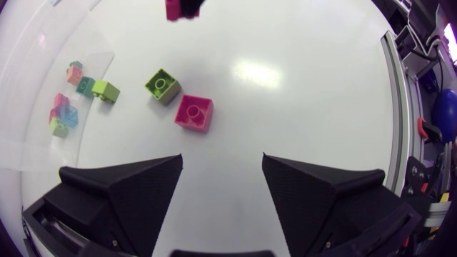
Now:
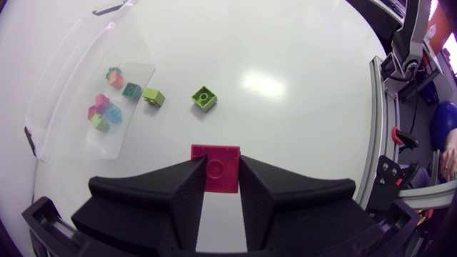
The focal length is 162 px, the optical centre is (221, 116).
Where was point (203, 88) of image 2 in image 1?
[160, 71]
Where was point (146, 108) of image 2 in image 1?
[100, 106]
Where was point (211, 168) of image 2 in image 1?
moved
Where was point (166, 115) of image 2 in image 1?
[120, 112]
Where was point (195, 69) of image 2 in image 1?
[157, 50]
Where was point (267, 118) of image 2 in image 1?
[254, 108]
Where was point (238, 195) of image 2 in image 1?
[216, 222]
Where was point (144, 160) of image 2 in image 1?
hidden
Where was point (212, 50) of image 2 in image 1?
[180, 25]
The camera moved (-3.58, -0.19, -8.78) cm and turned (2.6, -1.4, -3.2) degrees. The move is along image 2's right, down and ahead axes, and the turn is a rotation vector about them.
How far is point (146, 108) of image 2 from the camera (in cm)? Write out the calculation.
Match in image 1: (100, 106)
Lens distortion: too large to triangulate
Depth by eye ≈ 30.0 cm
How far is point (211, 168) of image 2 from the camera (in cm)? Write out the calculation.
Match in image 1: it moved, so can't triangulate
Depth by eye ≈ 9.9 cm
